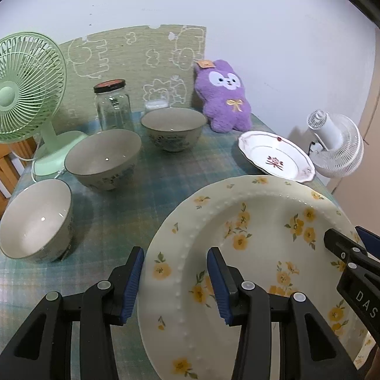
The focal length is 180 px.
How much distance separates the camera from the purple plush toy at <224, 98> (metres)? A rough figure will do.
About 0.39 m from the camera.

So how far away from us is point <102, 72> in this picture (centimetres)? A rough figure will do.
I'd estimate 36 cm.

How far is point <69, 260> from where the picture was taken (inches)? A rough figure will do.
Its depth is about 7 in.

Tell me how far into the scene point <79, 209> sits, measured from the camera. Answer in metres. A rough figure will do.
0.25 m.

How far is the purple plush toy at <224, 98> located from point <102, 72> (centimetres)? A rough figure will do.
Approximately 33 cm.

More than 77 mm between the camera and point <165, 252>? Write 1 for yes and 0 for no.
1

